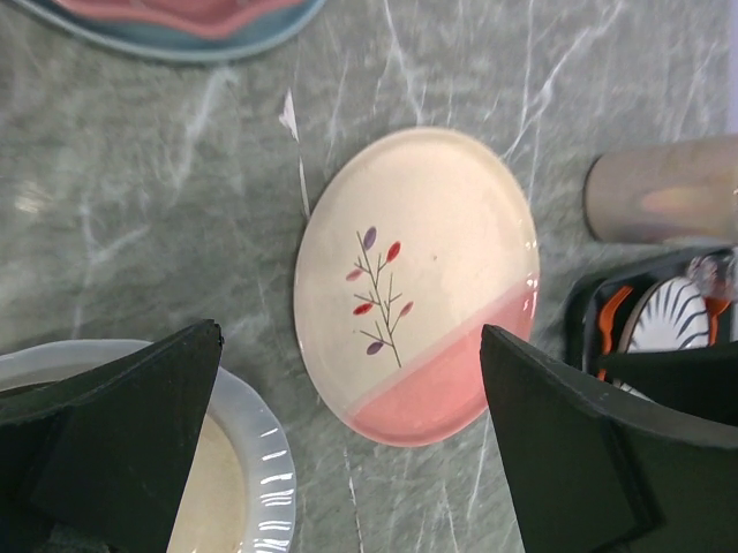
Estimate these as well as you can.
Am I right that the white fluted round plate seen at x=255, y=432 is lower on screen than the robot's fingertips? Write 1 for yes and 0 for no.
1
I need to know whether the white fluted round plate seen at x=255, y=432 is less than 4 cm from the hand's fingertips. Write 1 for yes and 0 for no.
0
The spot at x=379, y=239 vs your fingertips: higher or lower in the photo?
higher
